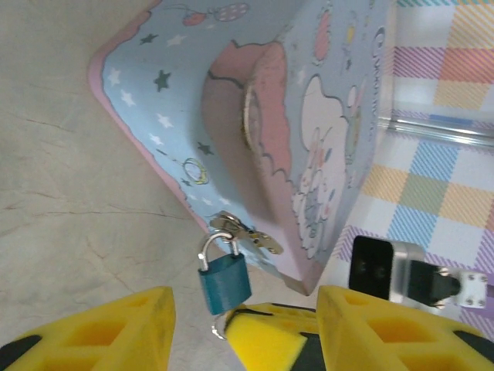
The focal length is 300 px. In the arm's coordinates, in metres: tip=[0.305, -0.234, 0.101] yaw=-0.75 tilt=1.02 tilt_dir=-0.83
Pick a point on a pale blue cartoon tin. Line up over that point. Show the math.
Pale blue cartoon tin: at (308, 100)
Going straight down, the gripper lands at: (84, 219)
Error right in the picture ≈ 0.049 m
Error up in the picture ≈ 0.050 m
Picture right, in the arm's axes = (cos(yaw), sin(yaw)) = (cos(-0.75), sin(-0.75)) = (0.732, -0.682)
Picture up, in the arm's axes = (-sin(yaw), cos(yaw)) = (0.682, 0.732)
Move = error right × picture right + error up × picture up = 0.049 × (0.732, -0.682) + 0.050 × (0.682, 0.732) = (0.070, 0.003) m
Goal = tip + move = (0.305, -0.234) + (0.070, 0.003) = (0.375, -0.231) m
Distance to move = √(0.070² + 0.003²) = 0.070 m
Lined up to begin with (within 0.02 m)? 0.070 ≥ 0.02, so no
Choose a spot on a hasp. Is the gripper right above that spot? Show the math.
Hasp: at (245, 234)
Going straight down, the gripper lands at: (84, 219)
Error right in the picture ≈ 0.039 m
Error up in the picture ≈ -0.011 m
Picture right, in the arm's axes = (cos(yaw), sin(yaw)) = (cos(-0.75), sin(-0.75)) = (0.732, -0.682)
Picture up, in the arm's axes = (-sin(yaw), cos(yaw)) = (0.682, 0.732)
Move = error right × picture right + error up × picture up = 0.039 × (0.732, -0.682) + (-0.011) × (0.682, 0.732) = (0.021, -0.035) m
Goal = tip + move = (0.305, -0.234) + (0.021, -0.035) = (0.326, -0.269) m
Distance to move = √(0.021² + (-0.035)²) = 0.041 m
Lined up (within 0.02 m)? 0.041 ≥ 0.02, so no
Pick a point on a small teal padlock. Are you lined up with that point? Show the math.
Small teal padlock: at (224, 282)
Going straight down, the gripper lands at: (84, 219)
Error right in the picture ≈ 0.030 m
Error up in the picture ≈ -0.036 m
Picture right, in the arm's axes = (cos(yaw), sin(yaw)) = (cos(-0.75), sin(-0.75)) = (0.732, -0.682)
Picture up, in the arm's axes = (-sin(yaw), cos(yaw)) = (0.682, 0.732)
Move = error right × picture right + error up × picture up = 0.030 × (0.732, -0.682) + (-0.036) × (0.682, 0.732) = (-0.003, -0.047) m
Goal = tip + move = (0.305, -0.234) + (-0.003, -0.047) = (0.302, -0.281) m
Distance to move = √((-0.003)² + (-0.047)²) = 0.047 m
Lined up (within 0.02 m)? 0.047 ≥ 0.02, so no
